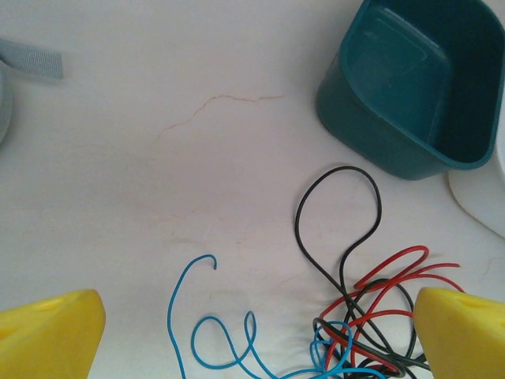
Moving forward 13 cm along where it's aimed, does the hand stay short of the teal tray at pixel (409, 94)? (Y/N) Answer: Y
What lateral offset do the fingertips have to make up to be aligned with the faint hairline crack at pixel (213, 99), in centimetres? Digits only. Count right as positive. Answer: -3.8
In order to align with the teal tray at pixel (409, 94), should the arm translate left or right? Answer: right
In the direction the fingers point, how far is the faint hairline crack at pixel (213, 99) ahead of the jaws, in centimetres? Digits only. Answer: 21.0
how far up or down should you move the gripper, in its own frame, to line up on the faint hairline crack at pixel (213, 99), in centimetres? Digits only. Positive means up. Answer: 2.5
